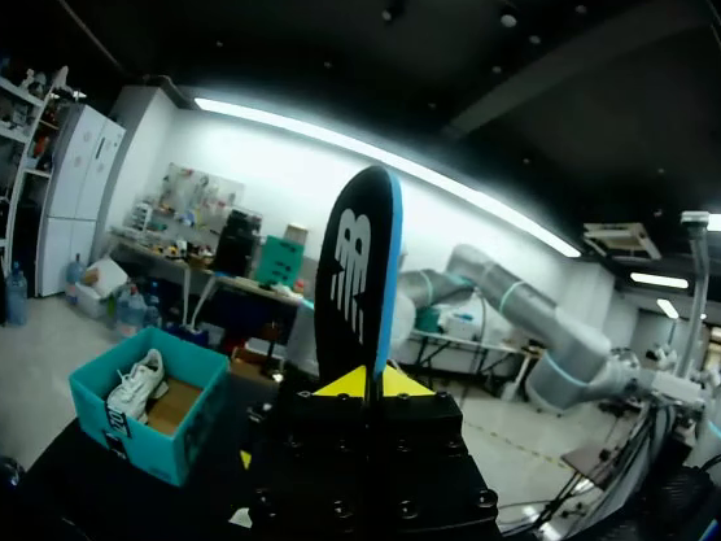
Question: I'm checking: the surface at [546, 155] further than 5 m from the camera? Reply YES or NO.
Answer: NO

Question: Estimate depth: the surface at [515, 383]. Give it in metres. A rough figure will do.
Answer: 3.20 m

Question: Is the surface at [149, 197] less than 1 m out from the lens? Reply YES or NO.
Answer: NO

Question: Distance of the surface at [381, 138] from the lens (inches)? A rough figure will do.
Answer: 113 in

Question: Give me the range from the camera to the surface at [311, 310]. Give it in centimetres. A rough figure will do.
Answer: 31 cm

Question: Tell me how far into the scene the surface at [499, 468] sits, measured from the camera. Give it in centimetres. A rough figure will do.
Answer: 166 cm

